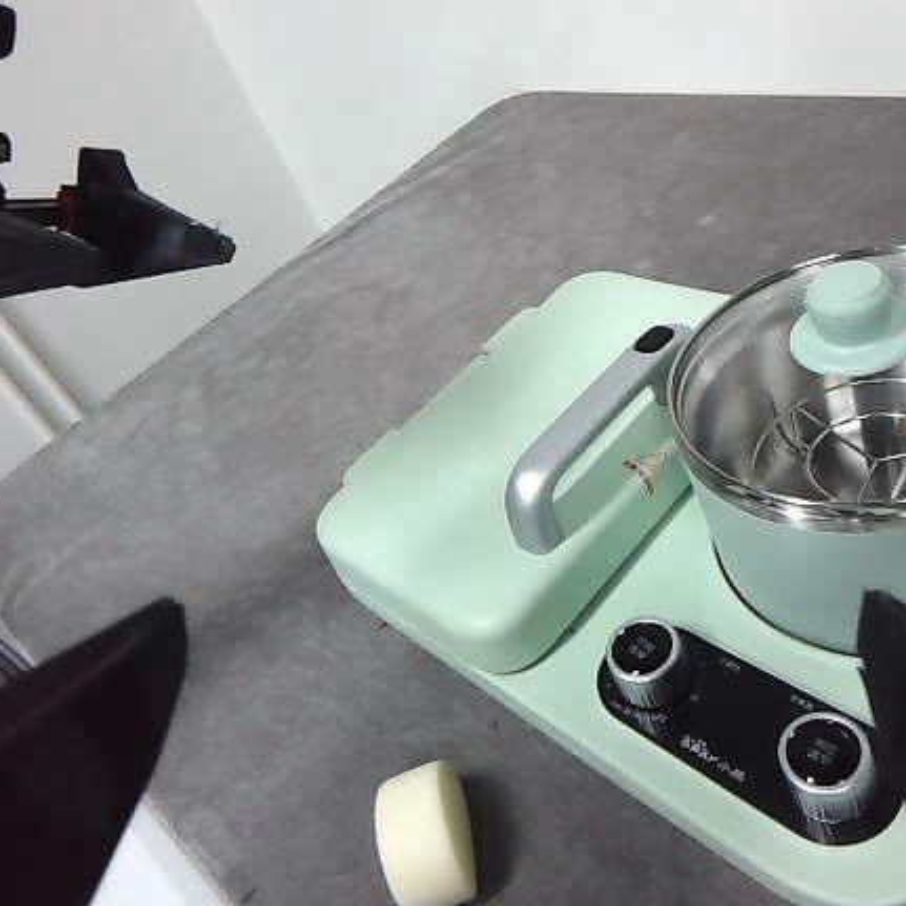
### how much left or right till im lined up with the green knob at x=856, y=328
That's 0.13 metres to the right.

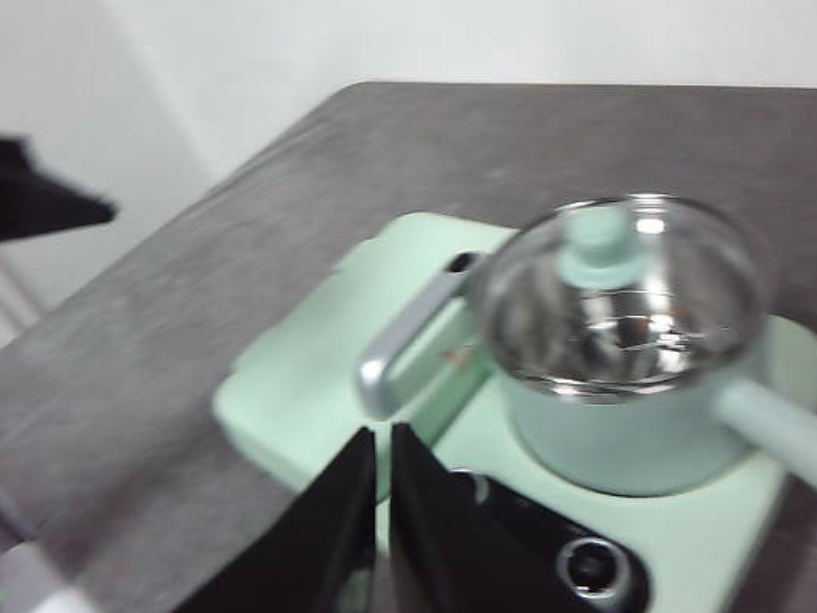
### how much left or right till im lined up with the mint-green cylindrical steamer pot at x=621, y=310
That's 0.13 metres to the right.

